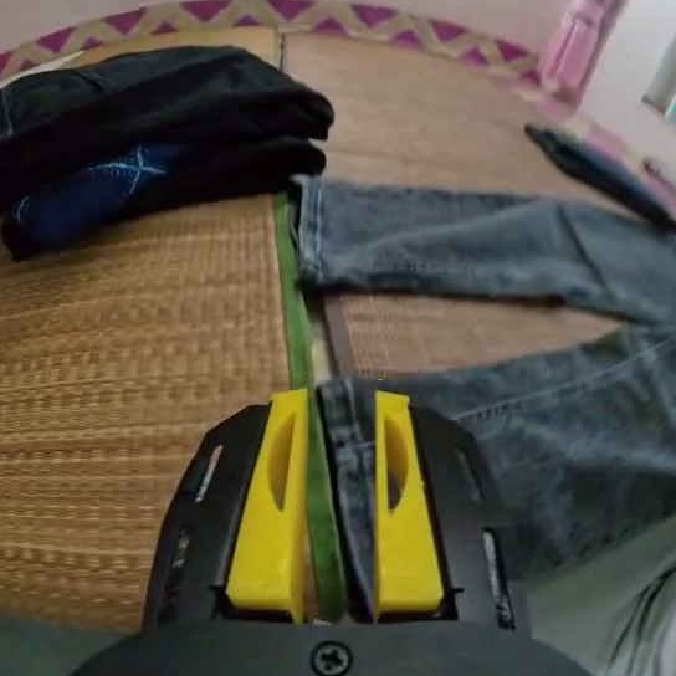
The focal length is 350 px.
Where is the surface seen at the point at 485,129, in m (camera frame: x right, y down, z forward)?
(0.401, -0.594, 0.848)

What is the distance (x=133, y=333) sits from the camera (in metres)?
0.294

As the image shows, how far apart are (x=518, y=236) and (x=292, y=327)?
0.388 metres

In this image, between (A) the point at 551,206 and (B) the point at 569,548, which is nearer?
(B) the point at 569,548

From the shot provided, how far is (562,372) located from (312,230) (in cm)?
32.7

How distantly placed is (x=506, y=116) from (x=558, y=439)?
1222 mm

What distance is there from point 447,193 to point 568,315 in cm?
26.9

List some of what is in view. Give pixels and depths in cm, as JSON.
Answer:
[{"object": "jeans", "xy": [568, 394], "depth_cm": 32.2}]

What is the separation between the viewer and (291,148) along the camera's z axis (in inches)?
17.31

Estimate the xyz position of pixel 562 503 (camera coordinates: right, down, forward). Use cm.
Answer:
(20.7, 14.5, 25.6)

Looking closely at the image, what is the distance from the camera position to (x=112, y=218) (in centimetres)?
37.3

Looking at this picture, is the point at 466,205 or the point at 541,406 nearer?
the point at 541,406

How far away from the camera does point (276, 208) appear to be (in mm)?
437

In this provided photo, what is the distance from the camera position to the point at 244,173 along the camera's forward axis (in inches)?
16.85

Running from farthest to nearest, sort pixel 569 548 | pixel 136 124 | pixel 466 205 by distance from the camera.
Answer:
pixel 466 205, pixel 136 124, pixel 569 548

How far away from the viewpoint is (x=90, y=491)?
20.4 centimetres

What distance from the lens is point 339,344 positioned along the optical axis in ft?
1.058

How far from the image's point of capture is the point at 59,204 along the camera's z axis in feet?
1.005
